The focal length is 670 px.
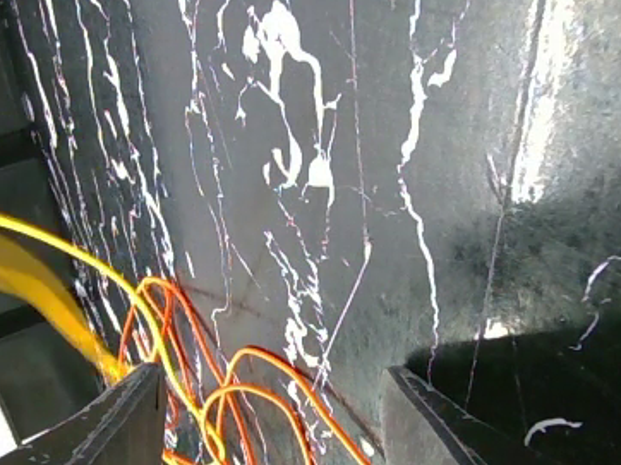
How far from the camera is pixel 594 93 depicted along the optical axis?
87 millimetres

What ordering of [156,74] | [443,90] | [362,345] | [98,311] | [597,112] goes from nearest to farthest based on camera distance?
[597,112] < [443,90] < [362,345] < [156,74] < [98,311]

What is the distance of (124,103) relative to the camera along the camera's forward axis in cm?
24.4

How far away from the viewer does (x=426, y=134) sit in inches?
4.55

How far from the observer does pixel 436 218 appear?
0.395 feet

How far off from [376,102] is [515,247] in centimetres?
3.7

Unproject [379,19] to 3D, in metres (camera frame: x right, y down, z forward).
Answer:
(0.012, -0.035, 0.116)

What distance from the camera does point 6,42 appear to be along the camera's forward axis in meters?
0.372

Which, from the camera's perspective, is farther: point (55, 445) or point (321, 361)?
point (321, 361)

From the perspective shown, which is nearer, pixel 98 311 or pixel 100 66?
pixel 100 66

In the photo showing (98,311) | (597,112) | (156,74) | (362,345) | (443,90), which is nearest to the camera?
(597,112)

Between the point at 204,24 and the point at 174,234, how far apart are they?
95mm

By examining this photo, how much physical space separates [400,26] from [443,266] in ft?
0.138

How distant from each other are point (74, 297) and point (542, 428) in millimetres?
421

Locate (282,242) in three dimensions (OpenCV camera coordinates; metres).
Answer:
(-0.007, 0.003, 0.174)

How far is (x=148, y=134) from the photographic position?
23.4cm

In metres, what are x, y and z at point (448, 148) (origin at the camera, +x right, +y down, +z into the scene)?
(0.022, -0.014, 0.112)

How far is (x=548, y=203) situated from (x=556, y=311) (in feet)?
0.057

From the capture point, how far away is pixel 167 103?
20.8 centimetres

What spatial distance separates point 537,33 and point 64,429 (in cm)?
8.8

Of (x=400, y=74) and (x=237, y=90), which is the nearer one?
(x=400, y=74)

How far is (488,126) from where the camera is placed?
10.3cm

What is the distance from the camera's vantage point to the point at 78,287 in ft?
1.544
